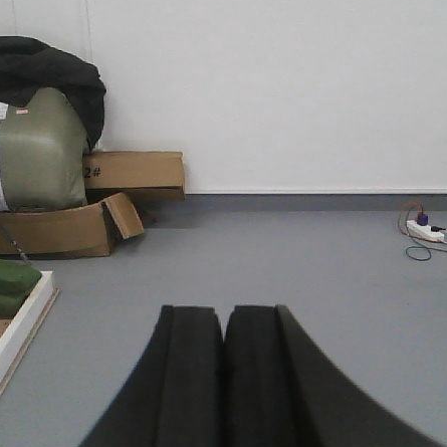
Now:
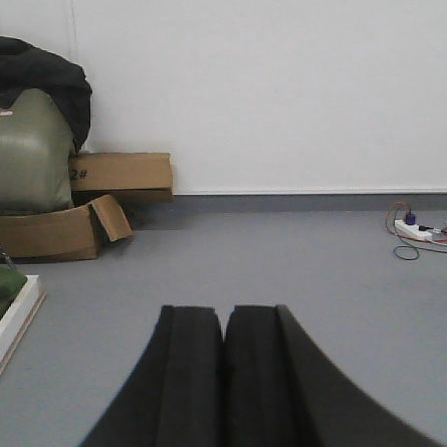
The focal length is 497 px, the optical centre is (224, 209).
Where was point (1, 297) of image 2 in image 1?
[16, 292]
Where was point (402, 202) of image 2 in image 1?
[414, 202]
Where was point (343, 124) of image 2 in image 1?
[355, 123]
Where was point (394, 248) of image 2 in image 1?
[406, 248]
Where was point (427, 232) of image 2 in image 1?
[439, 233]
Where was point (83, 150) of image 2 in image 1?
[97, 148]
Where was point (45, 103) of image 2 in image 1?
[60, 102]
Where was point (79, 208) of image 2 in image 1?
[93, 206]
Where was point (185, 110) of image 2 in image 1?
[197, 110]
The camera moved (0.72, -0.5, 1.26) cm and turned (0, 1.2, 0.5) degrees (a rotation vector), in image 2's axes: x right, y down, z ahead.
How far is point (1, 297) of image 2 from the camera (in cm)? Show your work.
Same point in image 1: (16, 292)
Lens distortion: small
With the camera's turn undone = (16, 292) rotated by (0, -1.2, -0.5) degrees = (4, 295)
Disparity in x = 4 - 1 = 3 px, too small to triangulate
Estimated depth ~ 165.8 cm
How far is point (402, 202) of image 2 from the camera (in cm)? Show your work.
Same point in image 1: (414, 202)
Lens distortion: small
With the camera's turn undone = (414, 202) rotated by (0, -1.2, -0.5) degrees = (402, 200)
Disparity in y = 200 - 202 = -2 px, too small to triangulate
Estimated depth ~ 270.7 cm
